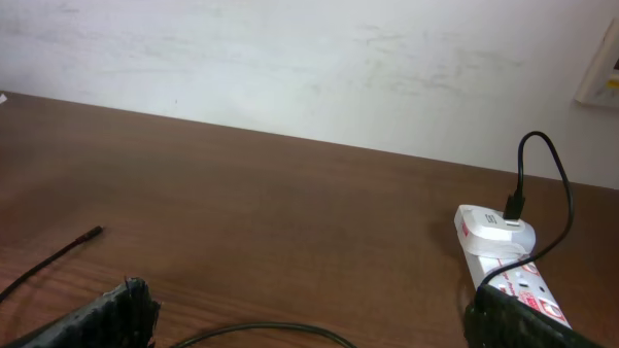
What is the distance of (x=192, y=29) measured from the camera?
0.580 m

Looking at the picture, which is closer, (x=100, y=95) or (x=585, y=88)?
(x=585, y=88)

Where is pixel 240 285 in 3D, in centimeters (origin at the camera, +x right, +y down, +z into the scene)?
(-6.5, 10.6, 31.6)

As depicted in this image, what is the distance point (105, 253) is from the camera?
33.4 centimetres

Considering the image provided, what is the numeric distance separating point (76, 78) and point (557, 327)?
2.667ft

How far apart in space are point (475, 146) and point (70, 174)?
640 mm

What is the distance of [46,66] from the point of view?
65.9cm

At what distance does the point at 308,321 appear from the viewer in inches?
11.35

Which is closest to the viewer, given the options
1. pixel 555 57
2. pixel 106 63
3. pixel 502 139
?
pixel 555 57

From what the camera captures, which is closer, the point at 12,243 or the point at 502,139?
the point at 12,243

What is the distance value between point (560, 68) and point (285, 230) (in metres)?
0.496

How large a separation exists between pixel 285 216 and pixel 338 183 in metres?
0.120

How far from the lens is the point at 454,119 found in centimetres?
58.0

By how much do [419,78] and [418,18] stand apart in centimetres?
9.4

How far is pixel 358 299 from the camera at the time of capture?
0.315 metres

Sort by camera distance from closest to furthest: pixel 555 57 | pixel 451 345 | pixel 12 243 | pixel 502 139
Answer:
1. pixel 451 345
2. pixel 12 243
3. pixel 555 57
4. pixel 502 139

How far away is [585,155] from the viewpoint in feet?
1.877

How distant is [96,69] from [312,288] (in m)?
0.611

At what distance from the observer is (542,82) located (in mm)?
528

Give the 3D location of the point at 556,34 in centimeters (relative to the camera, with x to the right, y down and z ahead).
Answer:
(37.3, -21.0, 49.4)

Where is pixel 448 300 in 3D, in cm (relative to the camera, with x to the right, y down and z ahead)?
(13.7, 12.5, 32.5)

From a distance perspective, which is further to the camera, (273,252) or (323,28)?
(323,28)

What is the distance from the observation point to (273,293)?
0.311m
